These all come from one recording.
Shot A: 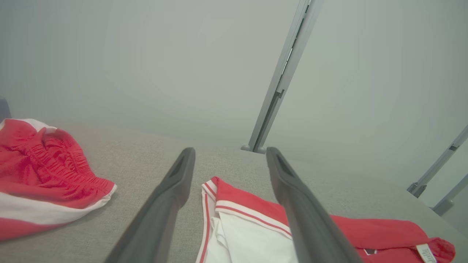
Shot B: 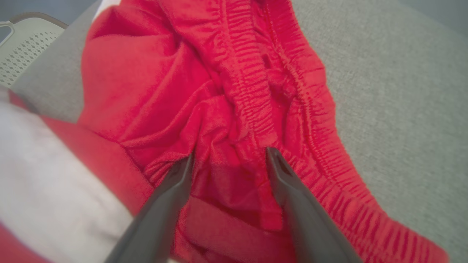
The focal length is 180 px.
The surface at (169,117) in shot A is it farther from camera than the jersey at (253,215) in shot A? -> yes
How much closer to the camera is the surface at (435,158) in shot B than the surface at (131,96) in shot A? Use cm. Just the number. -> 54.0
